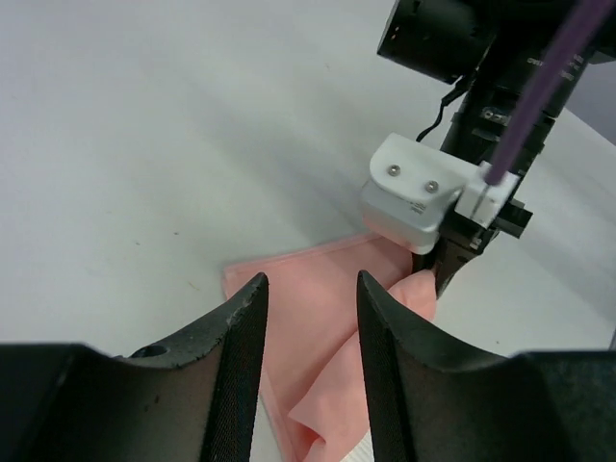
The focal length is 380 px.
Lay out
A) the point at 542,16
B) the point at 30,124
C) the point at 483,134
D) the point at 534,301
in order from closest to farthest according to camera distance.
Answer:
the point at 542,16 < the point at 483,134 < the point at 30,124 < the point at 534,301

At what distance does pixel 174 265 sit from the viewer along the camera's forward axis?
0.948 feet

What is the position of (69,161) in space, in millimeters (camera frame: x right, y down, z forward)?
(-200, -59, 307)

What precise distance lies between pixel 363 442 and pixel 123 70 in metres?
0.40

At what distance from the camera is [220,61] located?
41.4 cm

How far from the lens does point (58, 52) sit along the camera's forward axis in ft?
1.18

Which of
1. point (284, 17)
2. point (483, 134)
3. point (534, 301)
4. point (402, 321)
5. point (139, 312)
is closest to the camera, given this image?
point (402, 321)

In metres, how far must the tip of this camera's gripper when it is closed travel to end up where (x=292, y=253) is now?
0.17

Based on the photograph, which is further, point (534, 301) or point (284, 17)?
point (284, 17)

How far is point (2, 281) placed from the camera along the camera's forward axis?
25.2cm

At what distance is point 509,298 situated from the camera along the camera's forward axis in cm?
35.8

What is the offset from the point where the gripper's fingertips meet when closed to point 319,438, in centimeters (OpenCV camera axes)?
(0.5, 11.7, 9.7)

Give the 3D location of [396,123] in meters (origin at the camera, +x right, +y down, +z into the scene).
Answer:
(0.097, -0.127, 0.440)

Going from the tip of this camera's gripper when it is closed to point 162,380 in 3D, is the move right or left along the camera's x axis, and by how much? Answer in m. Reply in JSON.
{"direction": "left", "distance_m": 0.018}

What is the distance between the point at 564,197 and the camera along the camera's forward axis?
45.7cm

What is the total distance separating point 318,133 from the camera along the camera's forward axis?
1.307 ft

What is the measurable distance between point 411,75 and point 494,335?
34.3cm

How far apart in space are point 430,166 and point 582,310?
30.8 cm

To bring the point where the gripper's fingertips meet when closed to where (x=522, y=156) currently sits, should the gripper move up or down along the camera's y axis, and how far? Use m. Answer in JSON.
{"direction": "up", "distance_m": 0.065}

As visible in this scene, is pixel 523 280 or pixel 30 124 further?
pixel 523 280

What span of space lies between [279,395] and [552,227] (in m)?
0.36

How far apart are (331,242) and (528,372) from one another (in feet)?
0.99

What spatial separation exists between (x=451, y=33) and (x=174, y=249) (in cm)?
24.1

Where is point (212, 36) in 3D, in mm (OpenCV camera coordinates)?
(-117, -227, 431)

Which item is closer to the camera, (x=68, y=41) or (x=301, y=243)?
(x=301, y=243)

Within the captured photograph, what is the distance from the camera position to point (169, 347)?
0.262 feet

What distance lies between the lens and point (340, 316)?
11.99 inches
